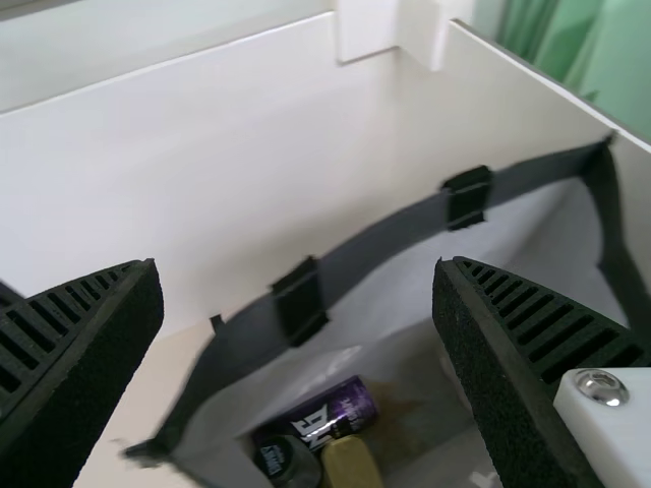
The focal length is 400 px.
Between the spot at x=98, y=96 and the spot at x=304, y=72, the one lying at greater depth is the spot at x=304, y=72.
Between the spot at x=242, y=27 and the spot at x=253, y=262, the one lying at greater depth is the spot at x=253, y=262.
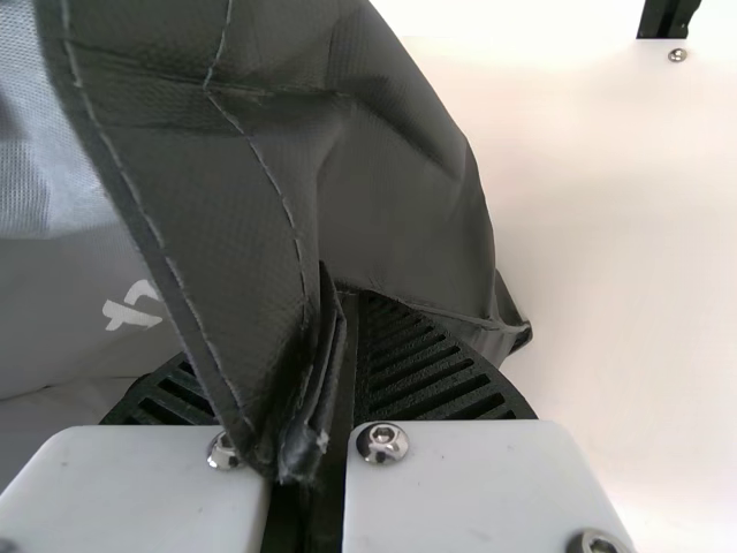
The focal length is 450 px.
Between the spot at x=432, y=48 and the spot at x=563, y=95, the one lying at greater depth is the spot at x=432, y=48.
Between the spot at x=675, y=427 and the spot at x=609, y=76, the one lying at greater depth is the spot at x=609, y=76.
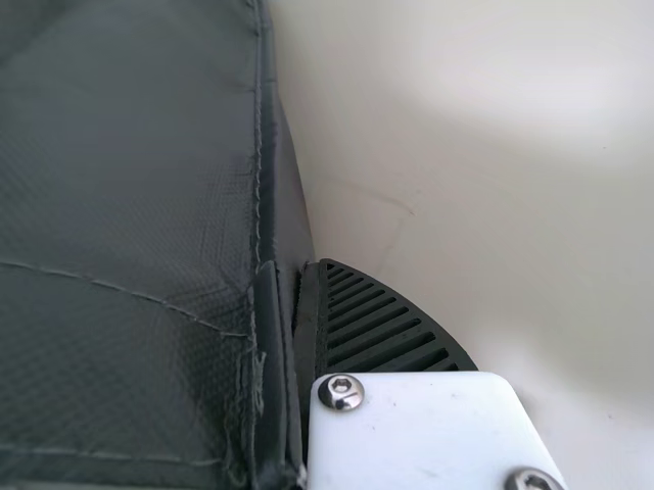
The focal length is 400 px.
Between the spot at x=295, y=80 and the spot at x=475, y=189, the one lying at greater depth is the spot at x=295, y=80.
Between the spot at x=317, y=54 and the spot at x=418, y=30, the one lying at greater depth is the spot at x=317, y=54.
